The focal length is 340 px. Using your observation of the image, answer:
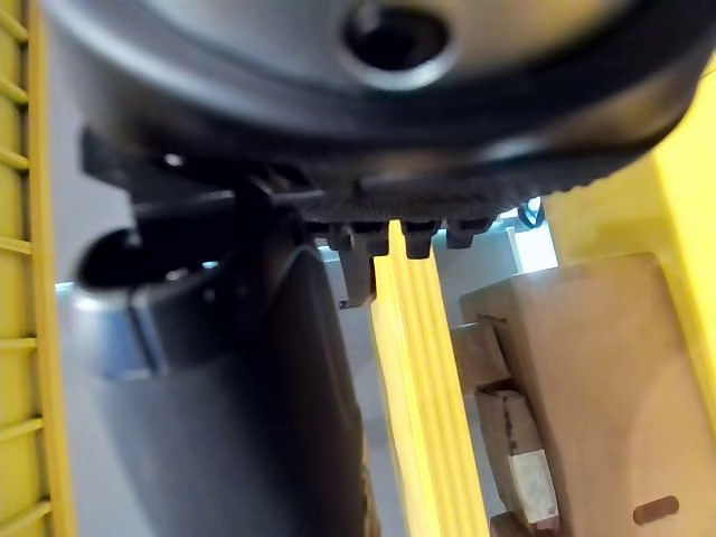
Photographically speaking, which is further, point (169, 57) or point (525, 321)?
point (525, 321)

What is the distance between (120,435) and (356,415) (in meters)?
0.05

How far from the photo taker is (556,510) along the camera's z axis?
53.5 cm

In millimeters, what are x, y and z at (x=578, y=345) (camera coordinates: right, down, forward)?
(347, 116, 545)

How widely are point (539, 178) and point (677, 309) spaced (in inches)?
28.01

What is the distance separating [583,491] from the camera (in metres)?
0.54

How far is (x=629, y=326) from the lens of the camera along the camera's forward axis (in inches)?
21.83

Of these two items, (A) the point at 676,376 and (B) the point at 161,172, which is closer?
(B) the point at 161,172

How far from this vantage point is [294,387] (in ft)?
0.19

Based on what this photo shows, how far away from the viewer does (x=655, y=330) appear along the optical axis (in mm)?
558

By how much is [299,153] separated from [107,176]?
4.2 centimetres

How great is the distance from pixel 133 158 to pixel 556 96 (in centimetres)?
7.1

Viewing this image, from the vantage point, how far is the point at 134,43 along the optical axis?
1.76 inches

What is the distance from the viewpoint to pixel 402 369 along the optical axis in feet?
1.02

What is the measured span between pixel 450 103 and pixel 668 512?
2.709 ft

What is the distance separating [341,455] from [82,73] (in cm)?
7.8

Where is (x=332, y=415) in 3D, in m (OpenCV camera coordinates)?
(-0.006, 0.028, 0.068)

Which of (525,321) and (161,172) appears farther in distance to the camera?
(525,321)

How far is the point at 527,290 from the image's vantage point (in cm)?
54.0

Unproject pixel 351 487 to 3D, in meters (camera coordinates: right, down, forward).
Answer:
(-0.003, 0.045, 0.071)

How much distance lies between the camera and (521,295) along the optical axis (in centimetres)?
53.8
